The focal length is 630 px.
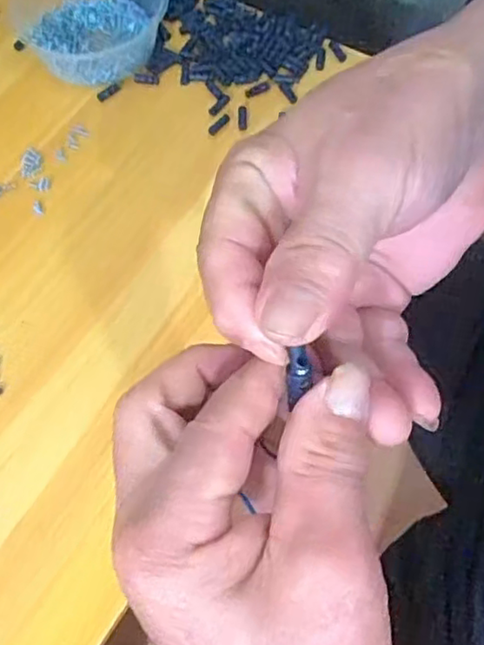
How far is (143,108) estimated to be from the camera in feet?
1.855

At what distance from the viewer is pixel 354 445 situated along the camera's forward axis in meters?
0.182

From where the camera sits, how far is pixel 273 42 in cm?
59.8

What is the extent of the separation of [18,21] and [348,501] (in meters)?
0.614

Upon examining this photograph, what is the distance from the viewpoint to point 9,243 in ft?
1.662

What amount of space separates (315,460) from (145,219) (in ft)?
1.229

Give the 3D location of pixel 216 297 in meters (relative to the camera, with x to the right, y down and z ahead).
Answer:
(-0.008, -0.008, 0.189)

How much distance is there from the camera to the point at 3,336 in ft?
1.552

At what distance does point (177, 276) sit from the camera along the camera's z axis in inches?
19.24

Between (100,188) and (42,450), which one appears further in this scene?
(100,188)

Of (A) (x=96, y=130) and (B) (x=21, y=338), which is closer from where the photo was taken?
(B) (x=21, y=338)

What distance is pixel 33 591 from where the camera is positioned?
403 mm

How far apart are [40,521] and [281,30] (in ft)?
1.589

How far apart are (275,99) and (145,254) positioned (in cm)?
19.4

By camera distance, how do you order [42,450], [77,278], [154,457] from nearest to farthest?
[154,457]
[42,450]
[77,278]

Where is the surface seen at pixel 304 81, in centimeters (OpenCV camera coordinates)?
(5.6, -22.0, 58.3)

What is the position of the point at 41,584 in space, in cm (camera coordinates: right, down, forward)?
(-13.3, 17.3, 40.6)

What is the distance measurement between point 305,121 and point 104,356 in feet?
1.000

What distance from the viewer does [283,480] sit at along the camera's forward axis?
7.05 inches

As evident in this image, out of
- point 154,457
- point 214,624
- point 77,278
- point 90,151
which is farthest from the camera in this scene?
point 90,151

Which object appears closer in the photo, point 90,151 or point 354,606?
point 354,606

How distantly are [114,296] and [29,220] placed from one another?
10.5cm

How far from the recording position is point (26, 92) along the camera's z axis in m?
0.575
